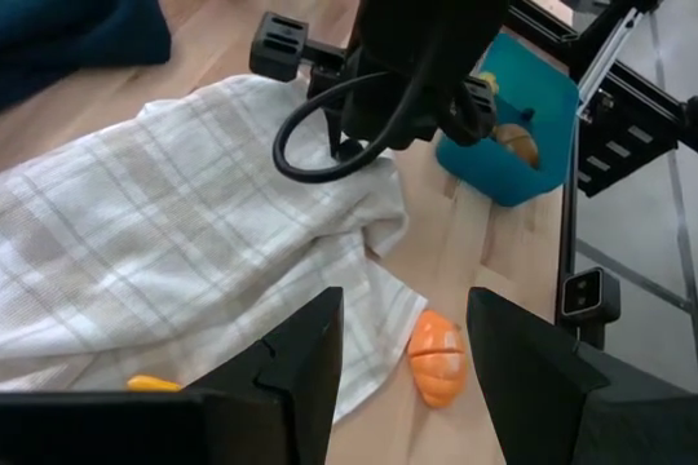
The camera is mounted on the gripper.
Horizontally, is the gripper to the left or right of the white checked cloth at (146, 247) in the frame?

Right.

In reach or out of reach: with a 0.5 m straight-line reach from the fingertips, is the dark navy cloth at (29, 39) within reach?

Yes.

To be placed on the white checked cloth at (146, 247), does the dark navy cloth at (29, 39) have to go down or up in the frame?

Down.

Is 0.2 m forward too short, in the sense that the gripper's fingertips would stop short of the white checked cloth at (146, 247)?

No.

